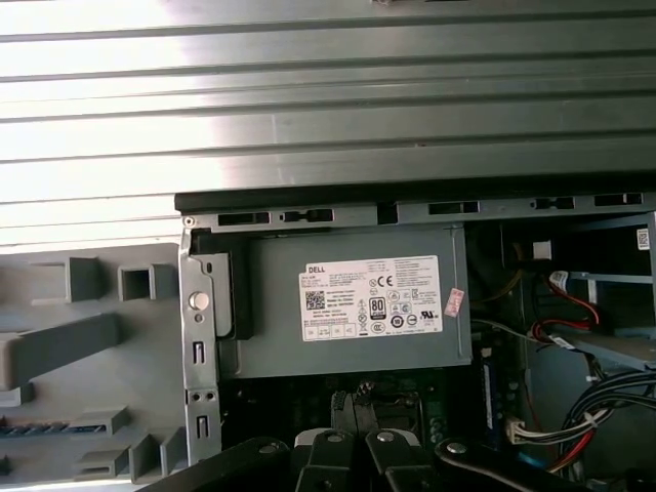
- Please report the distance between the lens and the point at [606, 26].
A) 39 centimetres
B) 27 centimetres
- A
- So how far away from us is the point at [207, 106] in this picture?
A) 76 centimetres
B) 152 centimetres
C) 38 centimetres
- C
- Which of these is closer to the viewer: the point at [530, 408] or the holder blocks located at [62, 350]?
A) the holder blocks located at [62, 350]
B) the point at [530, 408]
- A
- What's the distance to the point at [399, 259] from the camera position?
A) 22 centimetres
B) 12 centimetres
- A
